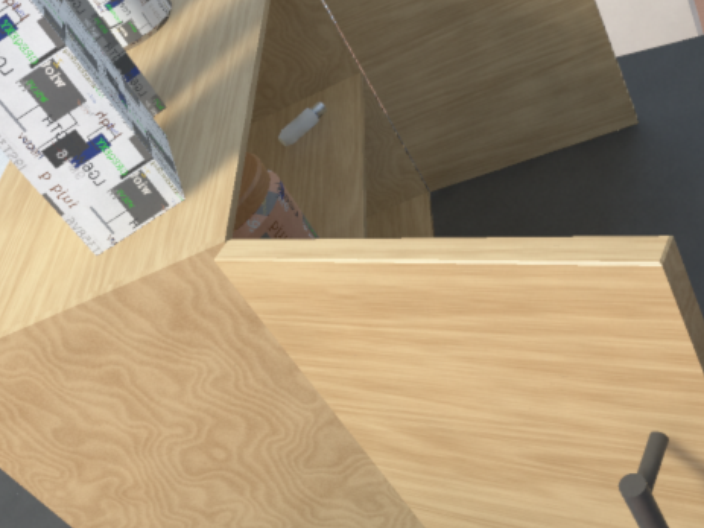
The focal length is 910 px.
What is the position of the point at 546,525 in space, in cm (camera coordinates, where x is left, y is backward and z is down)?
(-10.6, -49.7, 14.3)

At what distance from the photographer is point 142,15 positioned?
0.73m

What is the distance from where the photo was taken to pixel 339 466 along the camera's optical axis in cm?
56.0

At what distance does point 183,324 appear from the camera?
484 mm

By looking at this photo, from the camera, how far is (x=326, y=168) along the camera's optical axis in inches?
30.81

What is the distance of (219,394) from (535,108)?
0.50 meters

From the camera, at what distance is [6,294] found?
0.53 metres

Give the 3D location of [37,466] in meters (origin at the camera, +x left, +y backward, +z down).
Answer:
(0.194, -0.559, 0.124)

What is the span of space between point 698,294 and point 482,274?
1.370 ft

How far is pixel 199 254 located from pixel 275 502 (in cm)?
20.6

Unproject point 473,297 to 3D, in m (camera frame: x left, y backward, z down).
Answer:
(-0.049, -0.366, 0.013)

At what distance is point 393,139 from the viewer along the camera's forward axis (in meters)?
0.93

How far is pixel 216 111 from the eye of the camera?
569 millimetres

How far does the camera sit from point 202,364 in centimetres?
50.3

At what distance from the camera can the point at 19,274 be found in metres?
0.54
